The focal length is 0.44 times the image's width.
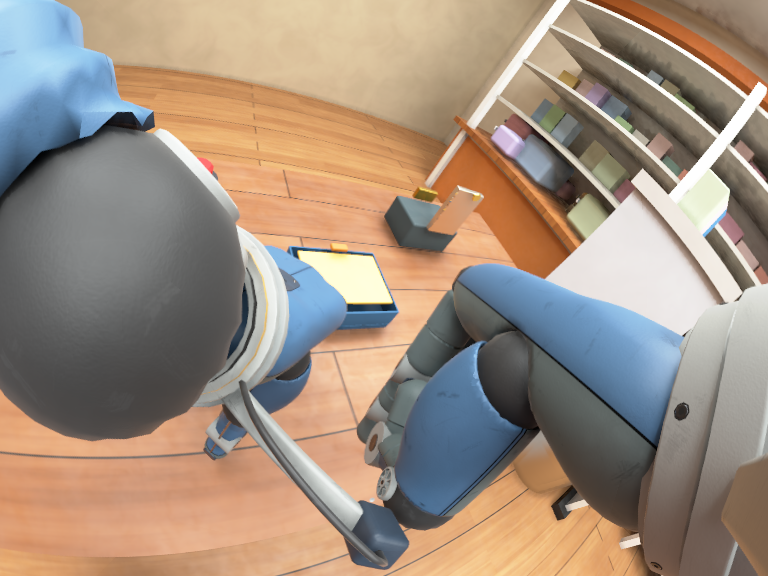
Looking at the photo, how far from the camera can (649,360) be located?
0.207 feet

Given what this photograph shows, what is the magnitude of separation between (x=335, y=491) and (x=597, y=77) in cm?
352.2

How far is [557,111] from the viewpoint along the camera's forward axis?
234.5cm

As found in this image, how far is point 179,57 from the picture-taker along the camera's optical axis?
2.283 metres

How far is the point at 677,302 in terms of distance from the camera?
0.705 metres

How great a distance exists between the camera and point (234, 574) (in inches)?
26.16

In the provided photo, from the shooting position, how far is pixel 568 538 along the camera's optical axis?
1.244m

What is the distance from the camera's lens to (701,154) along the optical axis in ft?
4.832

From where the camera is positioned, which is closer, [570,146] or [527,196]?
[527,196]

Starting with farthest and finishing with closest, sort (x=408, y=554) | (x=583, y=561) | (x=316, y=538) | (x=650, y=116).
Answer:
(x=650, y=116) > (x=583, y=561) > (x=408, y=554) > (x=316, y=538)

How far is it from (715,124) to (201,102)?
412.2 cm

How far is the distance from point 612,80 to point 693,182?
1.362 m

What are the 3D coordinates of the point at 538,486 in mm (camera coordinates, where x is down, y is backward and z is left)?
(983, -1332, -765)

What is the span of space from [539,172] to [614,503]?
102.93 inches

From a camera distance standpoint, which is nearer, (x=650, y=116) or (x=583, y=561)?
(x=583, y=561)

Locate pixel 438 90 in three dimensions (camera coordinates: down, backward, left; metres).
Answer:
(-2.499, -3.691, -0.690)

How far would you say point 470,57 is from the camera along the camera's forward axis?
11.090ft

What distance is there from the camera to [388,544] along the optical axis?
0.095m

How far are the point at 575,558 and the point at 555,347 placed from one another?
2.043m

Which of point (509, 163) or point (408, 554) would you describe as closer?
point (408, 554)

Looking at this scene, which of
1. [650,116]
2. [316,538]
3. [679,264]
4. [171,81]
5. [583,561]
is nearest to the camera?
[679,264]

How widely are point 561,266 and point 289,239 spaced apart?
90.7 cm

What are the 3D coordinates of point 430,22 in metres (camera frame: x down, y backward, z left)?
(-2.950, -2.876, -0.517)
